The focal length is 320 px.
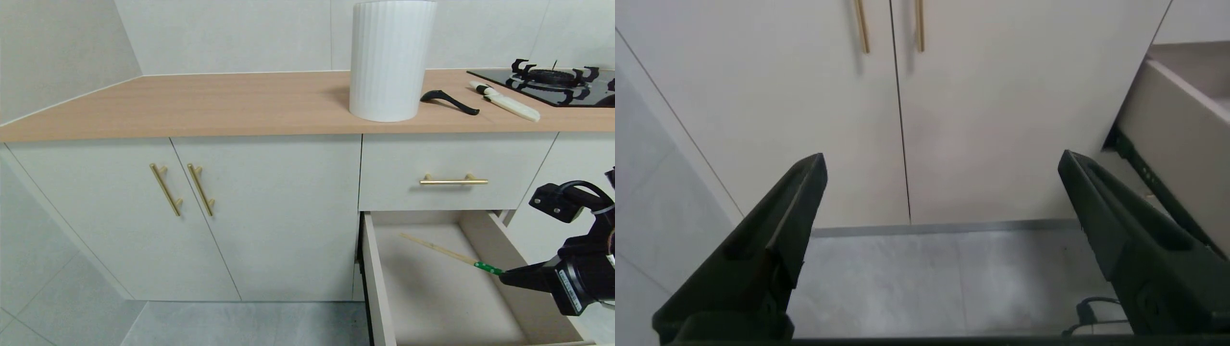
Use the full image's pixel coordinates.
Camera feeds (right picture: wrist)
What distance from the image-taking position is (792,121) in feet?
1.809

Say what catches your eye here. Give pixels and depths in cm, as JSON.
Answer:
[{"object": "closed cabinet doors", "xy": [903, 107], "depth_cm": 54.2}]

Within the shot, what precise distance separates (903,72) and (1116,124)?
42.8 centimetres

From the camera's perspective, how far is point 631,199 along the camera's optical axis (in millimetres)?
485

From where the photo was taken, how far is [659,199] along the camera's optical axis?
535mm

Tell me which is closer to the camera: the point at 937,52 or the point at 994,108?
the point at 937,52

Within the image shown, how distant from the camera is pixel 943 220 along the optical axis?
76.6cm

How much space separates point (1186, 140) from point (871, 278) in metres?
0.690

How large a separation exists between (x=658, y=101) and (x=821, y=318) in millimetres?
542

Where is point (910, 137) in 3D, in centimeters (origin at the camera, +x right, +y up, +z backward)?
(-1.7, 7.4, -58.7)

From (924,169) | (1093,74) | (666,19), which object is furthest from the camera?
(924,169)

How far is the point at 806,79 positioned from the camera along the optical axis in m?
0.499

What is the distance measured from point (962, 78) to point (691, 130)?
485mm

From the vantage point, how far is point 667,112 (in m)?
0.530

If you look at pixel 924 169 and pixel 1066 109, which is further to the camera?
pixel 924 169

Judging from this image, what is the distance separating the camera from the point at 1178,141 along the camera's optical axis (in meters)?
0.466

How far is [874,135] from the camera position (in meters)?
0.580

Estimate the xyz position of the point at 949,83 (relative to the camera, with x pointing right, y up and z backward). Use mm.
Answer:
(48, 152, -516)
